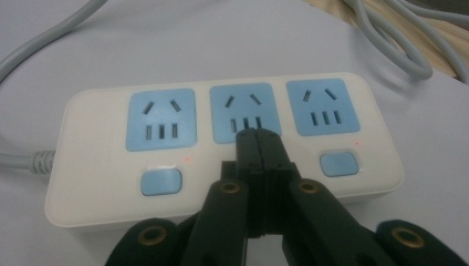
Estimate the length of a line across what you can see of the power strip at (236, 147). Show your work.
Physical size ≈ 16.5 cm
Endpoints: (54, 162), (388, 136)
Size in the image = √((388 − 54)² + (162 − 136)²) = 335 px
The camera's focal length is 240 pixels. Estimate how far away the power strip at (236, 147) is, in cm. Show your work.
Depth = focal length × physical size / size in the image = 240 × 16.5 / 335 = 11.8 cm
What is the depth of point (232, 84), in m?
0.133
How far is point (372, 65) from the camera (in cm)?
18.3
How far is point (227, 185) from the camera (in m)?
0.073
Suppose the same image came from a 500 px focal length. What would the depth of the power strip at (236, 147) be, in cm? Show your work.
Depth = focal length × physical size / size in the image = 500 × 16.5 / 335 = 24.6 cm
